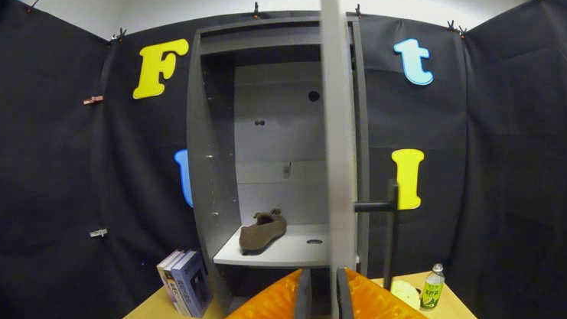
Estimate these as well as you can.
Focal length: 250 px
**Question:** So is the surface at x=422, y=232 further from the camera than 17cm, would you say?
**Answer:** Yes

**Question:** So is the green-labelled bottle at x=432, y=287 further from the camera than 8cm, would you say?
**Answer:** Yes

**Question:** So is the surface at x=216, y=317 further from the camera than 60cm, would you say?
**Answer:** No

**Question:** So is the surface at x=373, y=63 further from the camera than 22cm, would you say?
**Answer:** Yes

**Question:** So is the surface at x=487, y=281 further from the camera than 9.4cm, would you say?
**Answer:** Yes

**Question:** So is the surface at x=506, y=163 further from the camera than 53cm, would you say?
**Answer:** No

